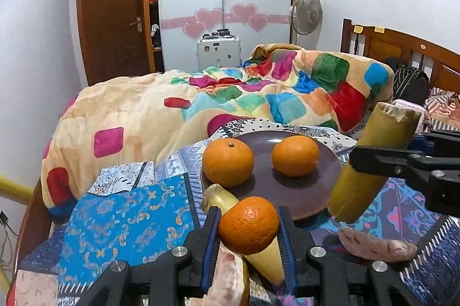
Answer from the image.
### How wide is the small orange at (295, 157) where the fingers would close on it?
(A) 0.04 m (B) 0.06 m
(B) 0.06 m

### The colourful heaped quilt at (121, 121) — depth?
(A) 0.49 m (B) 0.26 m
(A) 0.49 m

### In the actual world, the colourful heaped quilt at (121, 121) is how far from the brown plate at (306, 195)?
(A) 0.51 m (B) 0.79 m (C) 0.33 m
(A) 0.51 m

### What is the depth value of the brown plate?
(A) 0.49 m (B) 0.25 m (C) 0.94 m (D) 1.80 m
(B) 0.25 m

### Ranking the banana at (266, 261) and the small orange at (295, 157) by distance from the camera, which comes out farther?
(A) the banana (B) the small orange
(B) the small orange

